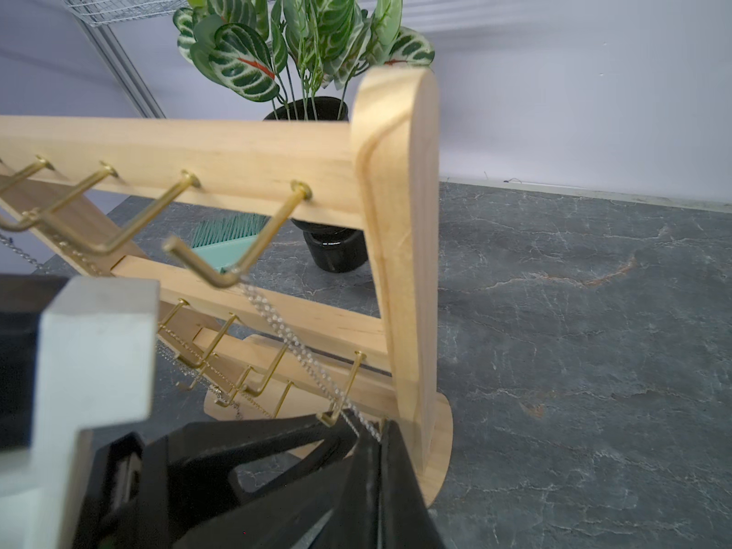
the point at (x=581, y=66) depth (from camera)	13.8 in
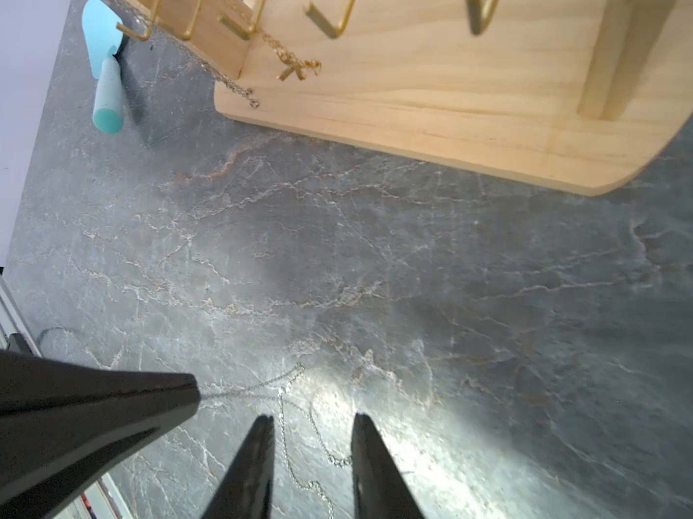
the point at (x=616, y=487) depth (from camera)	4.9 in
